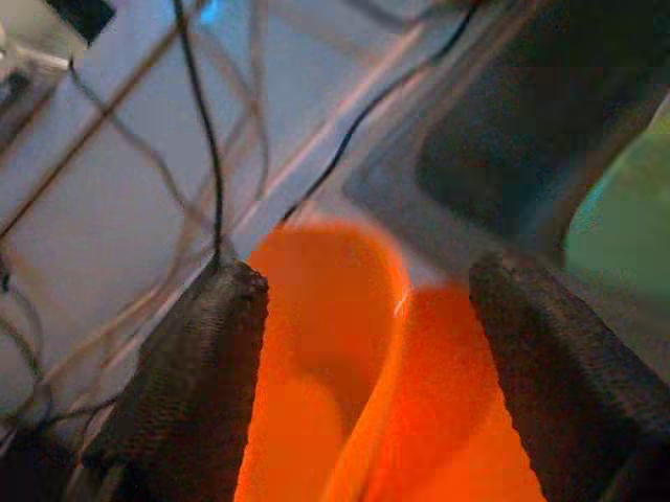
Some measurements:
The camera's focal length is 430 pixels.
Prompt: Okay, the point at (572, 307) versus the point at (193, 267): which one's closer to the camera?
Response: the point at (572, 307)

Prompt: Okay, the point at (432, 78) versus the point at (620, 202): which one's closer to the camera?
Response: the point at (620, 202)

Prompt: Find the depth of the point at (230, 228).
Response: 47 centimetres

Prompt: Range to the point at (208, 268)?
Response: 47 centimetres

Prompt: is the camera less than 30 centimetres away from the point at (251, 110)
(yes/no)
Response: no

